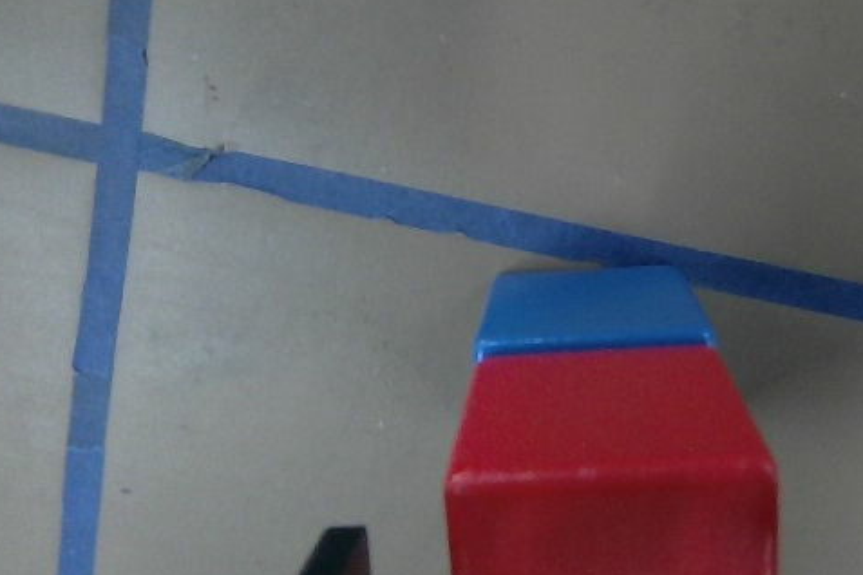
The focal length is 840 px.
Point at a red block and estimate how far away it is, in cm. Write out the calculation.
Pixel: (612, 489)
Edges: (447, 509), (775, 509)
Apparent span = 775 − 447 = 328 px
True span ≈ 4.9 cm
Distance from the camera = focal length × true span / apparent span = 840 × 4.9 / 328 = 12.5 cm
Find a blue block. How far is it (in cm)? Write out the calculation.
Pixel: (623, 308)
Edges: (483, 317), (699, 304)
Apparent span = √((699 − 483)² + (317 − 304)²) = 216 px
True span ≈ 4.7 cm
Distance from the camera = focal length × true span / apparent span = 840 × 4.7 / 216 = 18.3 cm
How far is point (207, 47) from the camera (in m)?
0.203
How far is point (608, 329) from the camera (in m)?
0.173
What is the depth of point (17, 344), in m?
0.220
